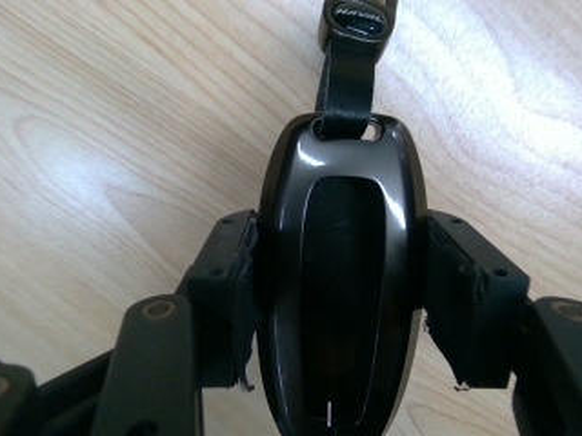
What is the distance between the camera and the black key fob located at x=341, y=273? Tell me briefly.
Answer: 9.0 centimeters or so.
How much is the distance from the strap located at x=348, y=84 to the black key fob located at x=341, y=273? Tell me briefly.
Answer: Just about 4.2 centimeters.
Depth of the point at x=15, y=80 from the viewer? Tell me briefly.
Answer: It's about 15.5 centimeters away.
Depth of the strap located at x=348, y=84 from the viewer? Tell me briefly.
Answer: Approximately 8.5 centimeters.
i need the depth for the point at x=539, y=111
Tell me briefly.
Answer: I'd estimate 13.7 centimeters.
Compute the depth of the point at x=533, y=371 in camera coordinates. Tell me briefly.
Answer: Estimated at 6.3 centimeters.
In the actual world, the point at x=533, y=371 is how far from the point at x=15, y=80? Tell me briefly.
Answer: Around 19.0 centimeters, point to point.
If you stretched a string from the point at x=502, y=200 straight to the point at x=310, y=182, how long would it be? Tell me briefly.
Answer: Estimated: 9.5 centimeters.
